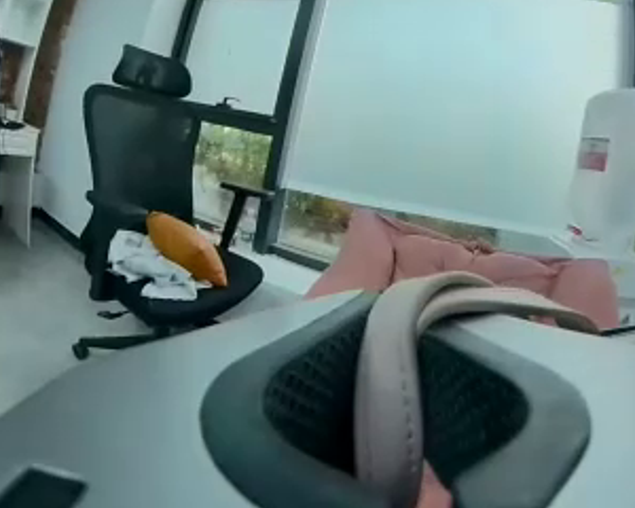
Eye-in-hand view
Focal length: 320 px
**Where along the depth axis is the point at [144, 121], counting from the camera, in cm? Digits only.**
116.6

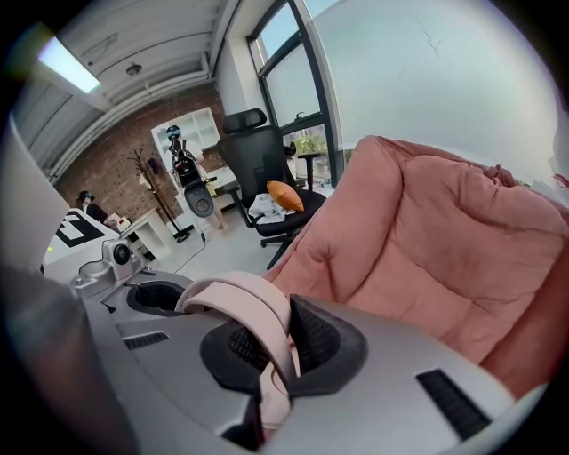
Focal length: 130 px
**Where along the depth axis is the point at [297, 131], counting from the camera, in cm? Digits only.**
144.6

